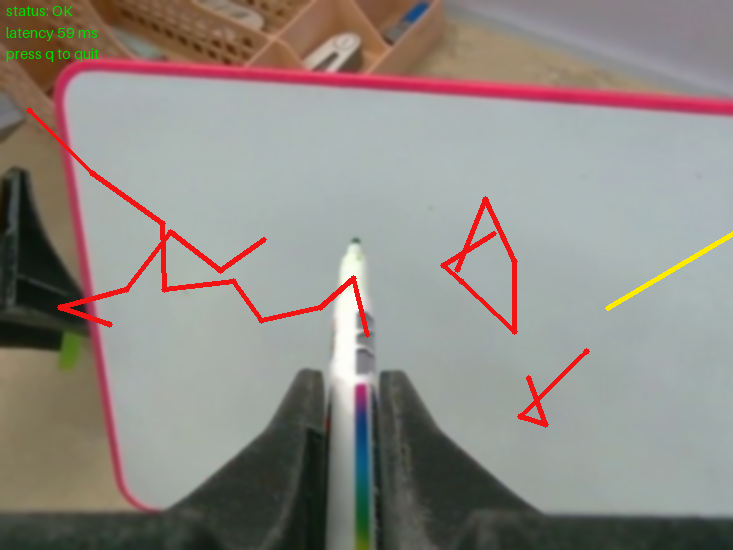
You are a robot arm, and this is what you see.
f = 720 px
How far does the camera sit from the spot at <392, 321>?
That's 37.3 cm.
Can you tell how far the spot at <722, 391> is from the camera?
The depth is 33.7 cm.
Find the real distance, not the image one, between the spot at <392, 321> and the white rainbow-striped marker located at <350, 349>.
Around 22.8 cm.
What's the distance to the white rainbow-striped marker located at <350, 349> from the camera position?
It's about 14.6 cm away.
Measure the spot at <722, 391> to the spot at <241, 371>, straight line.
Around 25.2 cm.
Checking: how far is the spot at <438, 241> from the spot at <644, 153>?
Estimated: 10.0 cm.
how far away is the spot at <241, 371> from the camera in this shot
Around 41.0 cm.
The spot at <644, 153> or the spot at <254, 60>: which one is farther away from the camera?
That's the spot at <254, 60>.
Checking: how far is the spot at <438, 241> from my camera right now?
The spot at <438, 241> sits about 35.1 cm away.
